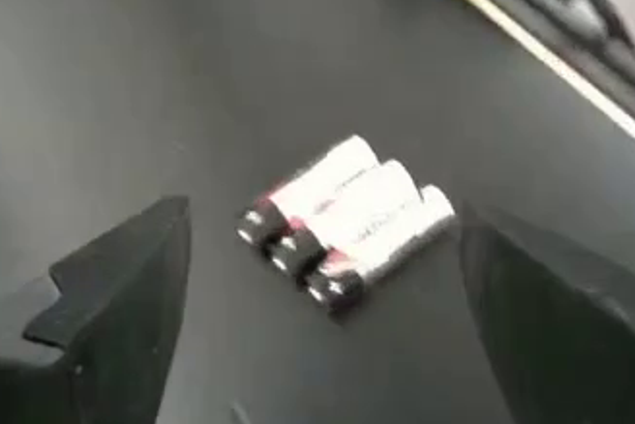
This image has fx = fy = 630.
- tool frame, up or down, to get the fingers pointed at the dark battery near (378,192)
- down
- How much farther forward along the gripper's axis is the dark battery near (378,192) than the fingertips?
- approximately 4.0 in
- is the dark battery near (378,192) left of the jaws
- no
